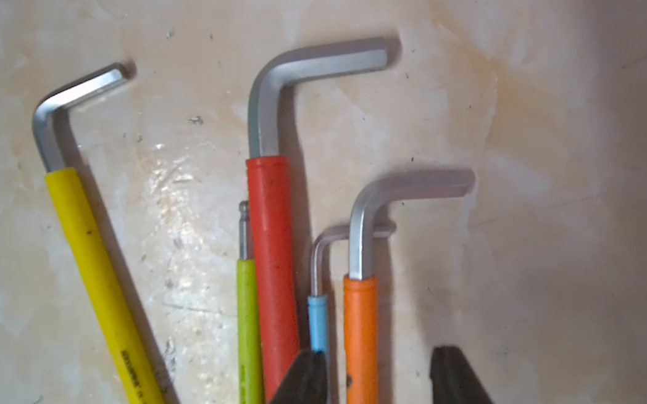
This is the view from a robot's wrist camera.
**Which is closest to the camera between pixel x=459, y=358 and pixel x=603, y=35?**
pixel x=459, y=358

**Find the depth of pixel x=307, y=284. (Unit: cm) Digits only.**
15.6

**8 cm — is pixel x=157, y=240 closer than that to the camera? Write 1 for yes and 0 for no.**
0

